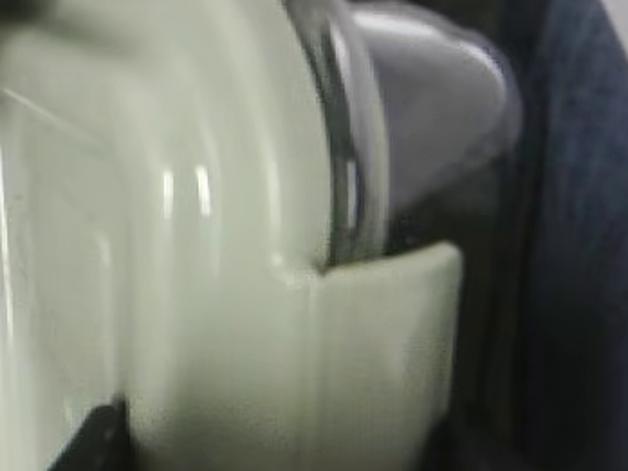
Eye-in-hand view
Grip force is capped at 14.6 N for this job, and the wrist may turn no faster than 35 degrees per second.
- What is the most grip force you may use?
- 14.6 N
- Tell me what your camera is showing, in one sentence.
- A blurry close-up shows a glossy, pale greenish-white container-like object with rounded edges and a flap on its side, next to a smooth grey piece, with a dark bluish area at the right.
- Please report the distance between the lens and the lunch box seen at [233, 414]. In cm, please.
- The lunch box seen at [233, 414] sits about 9.7 centimetres away.
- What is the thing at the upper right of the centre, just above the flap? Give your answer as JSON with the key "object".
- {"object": "smooth grey rounded piece"}
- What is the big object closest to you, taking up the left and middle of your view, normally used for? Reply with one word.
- Storage
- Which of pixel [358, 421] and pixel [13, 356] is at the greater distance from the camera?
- Pixel [13, 356] sits farther back.
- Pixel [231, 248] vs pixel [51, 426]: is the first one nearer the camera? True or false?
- True.
